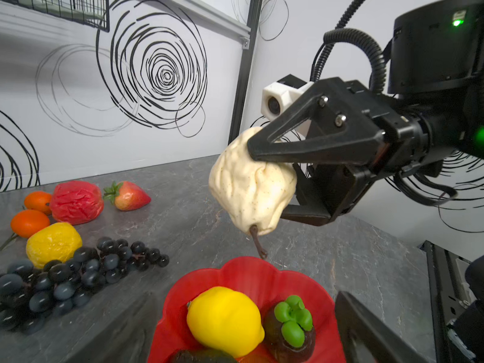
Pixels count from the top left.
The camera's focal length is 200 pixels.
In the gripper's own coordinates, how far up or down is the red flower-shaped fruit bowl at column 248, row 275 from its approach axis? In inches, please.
Down: 6.2in.
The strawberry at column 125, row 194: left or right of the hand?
Left.
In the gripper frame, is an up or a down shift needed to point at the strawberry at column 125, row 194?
Down.
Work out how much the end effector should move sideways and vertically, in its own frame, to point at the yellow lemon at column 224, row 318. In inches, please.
Left: 1.0in / down: 4.8in.
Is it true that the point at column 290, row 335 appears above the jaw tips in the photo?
No.
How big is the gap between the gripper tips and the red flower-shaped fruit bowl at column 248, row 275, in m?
Roughly 0.215m.
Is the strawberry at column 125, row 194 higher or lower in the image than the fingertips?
Higher.
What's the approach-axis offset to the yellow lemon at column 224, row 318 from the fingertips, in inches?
Roughly 2.6in.
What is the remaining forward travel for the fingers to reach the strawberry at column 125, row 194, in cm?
Roughly 28.2cm.
